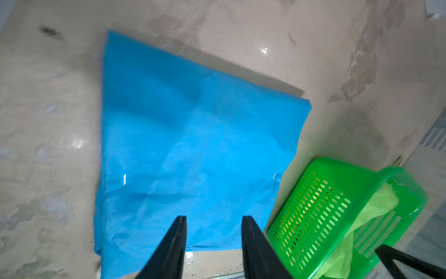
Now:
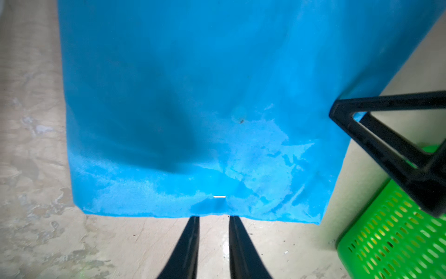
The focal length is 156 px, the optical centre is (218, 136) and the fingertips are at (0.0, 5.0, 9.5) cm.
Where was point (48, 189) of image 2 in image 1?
[2, 206]
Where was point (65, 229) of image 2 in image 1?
[16, 243]
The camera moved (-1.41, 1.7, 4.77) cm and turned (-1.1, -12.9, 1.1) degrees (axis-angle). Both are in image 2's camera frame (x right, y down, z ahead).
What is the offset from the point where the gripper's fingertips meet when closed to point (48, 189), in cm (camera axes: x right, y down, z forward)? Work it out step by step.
Same point in image 1: (2, 206)
Lens distortion: small
With the camera's turn undone = (2, 206) rotated by (1.1, 12.9, -1.1) degrees = (83, 190)
Parallax in x = 83 - 48 = 35 px
Pixels from centre = 83 - 218 = -135 px
Depth = (focal length * move right - pixels from centre * move ahead) / parallax = (156 * (-1.41) - (-135) * 4.77) / 35 = (-219.96 - (-643.95)) / 35 = 423.99 / 35 = 12.1 cm
Right of the camera ~ -13.2 cm
Down from the camera ~ 3.9 cm
Offset = (right, down, depth) - fingertips = (-13.2, 3.9, 12.1) - (0.0, 5.0, 9.5) = (-13.2, -1.1, 2.6) cm
Between the fingers? no
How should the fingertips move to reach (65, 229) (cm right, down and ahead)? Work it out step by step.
Same point in image 1: (16, 243)
Lens distortion: small
With the camera's turn undone = (16, 243) rotated by (1.1, 12.9, -1.1) degrees = (93, 220)
Parallax in x = 93 - 65 = 28 px
Pixels from centre = 93 - 218 = -125 px
Depth = (focal length * move right - pixels from centre * move ahead) / parallax = (156 * (-1.41) - (-125) * 4.77) / 28 = (-219.96 - (-596.25)) / 28 = 376.29 / 28 = 13.4 cm
Right of the camera ~ -13.3 cm
Down from the camera ~ 7.5 cm
Offset = (right, down, depth) - fingertips = (-13.3, 7.5, 13.4) - (0.0, 5.0, 9.5) = (-13.3, 2.5, 3.9) cm
Between the fingers? no
